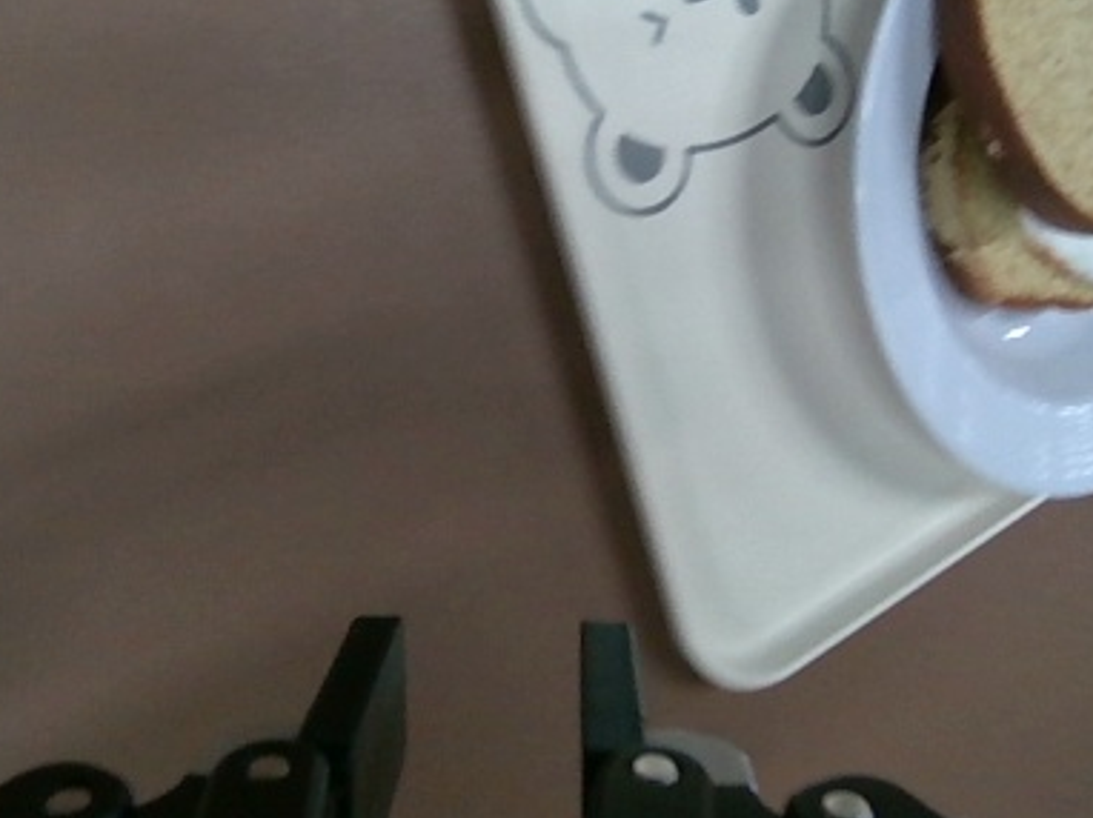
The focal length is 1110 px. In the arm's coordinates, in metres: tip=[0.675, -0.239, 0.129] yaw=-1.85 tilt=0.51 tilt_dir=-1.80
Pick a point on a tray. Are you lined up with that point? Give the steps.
Tray: pixel (796, 499)
Where the gripper would land: (265, 524)
Gap right in the picture ~ 0.173 m
Gap up in the picture ~ -0.016 m (measured parallel to the ground, though from here the point appears above the landing spot)
Picture right, in the arm's axes = (cos(yaw), sin(yaw)) = (cos(-1.85), sin(-1.85)) = (-0.276, -0.961)
Picture up, in the arm's axes = (-sin(yaw), cos(yaw)) = (0.961, -0.276)
Move = gap right * picture right + gap up * picture up = 0.173 * (-0.276, -0.961) + (-0.016) * (0.961, -0.276) = (-0.063, -0.162) m
Target = tip + move = (0.675, -0.239) + (-0.063, -0.162) = (0.612, -0.401) m
Distance to move = sqrt((-0.063)**2 + (-0.162)**2) = 0.174 m
Lined up (within 0.02 m)? 0.174 >= 0.02, so no
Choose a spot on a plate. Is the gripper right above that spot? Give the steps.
Plate: pixel (1057, 404)
Where the gripper would land: (265, 524)
Gap right in the picture ~ 0.278 m
Gap up in the picture ~ 0.008 m
Picture right, in the arm's axes = (cos(yaw), sin(yaw)) = (cos(-1.85), sin(-1.85)) = (-0.276, -0.961)
Picture up, in the arm's axes = (-sin(yaw), cos(yaw)) = (0.961, -0.276)
Move = gap right * picture right + gap up * picture up = 0.278 * (-0.276, -0.961) + 0.008 * (0.961, -0.276) = (-0.069, -0.269) m
Target = tip + move = (0.675, -0.239) + (-0.069, -0.269) = (0.606, -0.508) m
Distance to move = sqrt((-0.069)**2 + (-0.269)**2) = 0.278 m
Lined up (within 0.02 m)? 0.278 >= 0.02, so no
